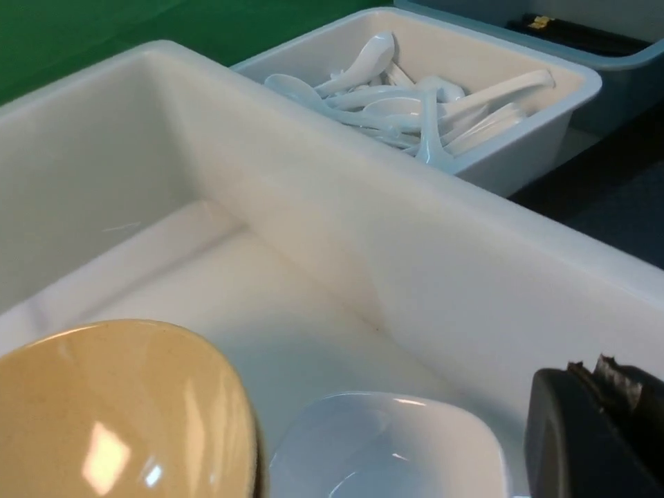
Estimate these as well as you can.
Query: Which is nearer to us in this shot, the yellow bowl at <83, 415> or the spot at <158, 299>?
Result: The yellow bowl at <83, 415>
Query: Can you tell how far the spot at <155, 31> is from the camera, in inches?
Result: 22.4 in
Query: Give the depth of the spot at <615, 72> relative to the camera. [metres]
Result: 0.491 m
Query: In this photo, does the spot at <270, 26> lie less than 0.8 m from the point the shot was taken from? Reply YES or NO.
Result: YES
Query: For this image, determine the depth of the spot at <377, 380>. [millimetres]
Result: 414 mm
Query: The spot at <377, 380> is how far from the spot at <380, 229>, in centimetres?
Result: 11.1 cm
